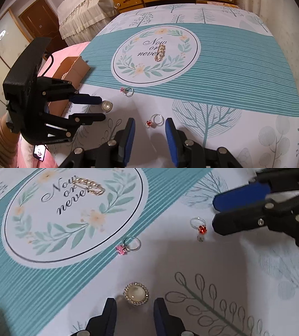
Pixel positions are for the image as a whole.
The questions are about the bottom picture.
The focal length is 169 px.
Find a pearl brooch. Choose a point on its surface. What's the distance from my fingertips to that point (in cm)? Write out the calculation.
Where the fingertips would meet: at (132, 305), depth ≈ 13.1 cm
Pearl brooch: at (136, 294), depth ≈ 13.4 cm
Ahead = object depth - fingertip depth = 13.4 - 13.1 = 0.3 cm
Right of the fingertips ≈ 0.3 cm
Down from the fingertips ≈ -0.8 cm
Total distance = √(ahead² + right² + down²) = √(0.3² + 0.3² + (-0.8)²) = 0.9 cm
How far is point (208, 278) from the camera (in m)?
0.136
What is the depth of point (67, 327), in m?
0.124
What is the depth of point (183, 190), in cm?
18.2
